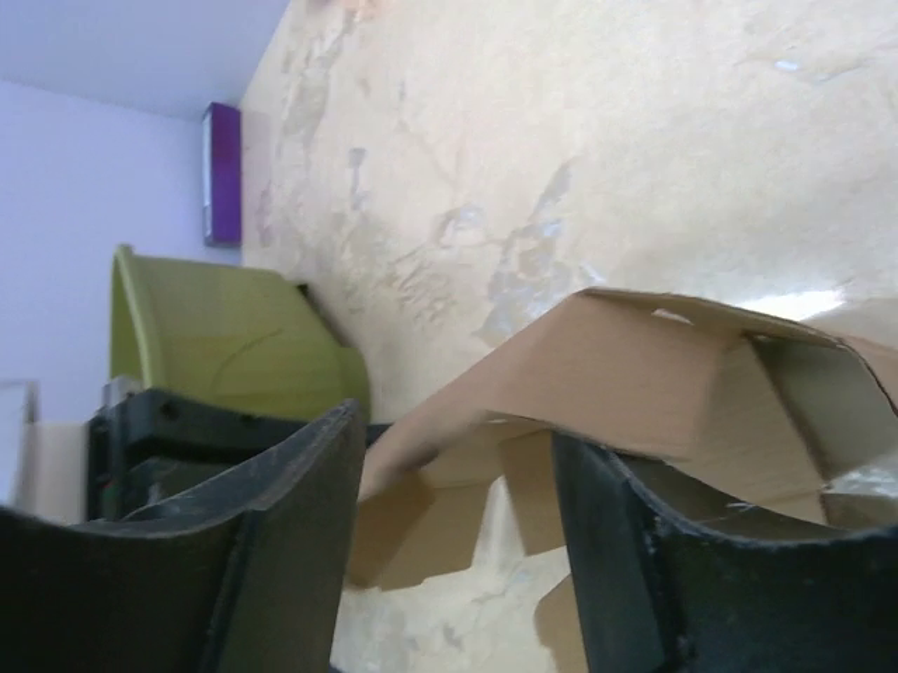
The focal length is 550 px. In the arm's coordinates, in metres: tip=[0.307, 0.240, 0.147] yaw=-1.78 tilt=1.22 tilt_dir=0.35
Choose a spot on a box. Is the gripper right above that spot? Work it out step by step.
Box: pixel (768, 407)
Where the gripper would land: (711, 396)
Gap right in the image ≈ 0.020 m
Gap up in the image ≈ -0.004 m
Image right, in the arm's axes = (cos(yaw), sin(yaw)) = (cos(-1.78), sin(-1.78)) = (-0.208, -0.978)
Image up, in the arm's axes = (-sin(yaw), cos(yaw)) = (0.978, -0.208)
Move = gap right × image right + gap up × image up = 0.020 × (-0.208, -0.978) + (-0.004) × (0.978, -0.208) = (-0.008, -0.019) m
Target = tip + move = (0.307, 0.240) + (-0.008, -0.019) = (0.299, 0.221) m
Distance to move = √((-0.008)² + (-0.019)²) = 0.021 m
Lined up (within 0.02 m)? 0.021 ≥ 0.02, so no
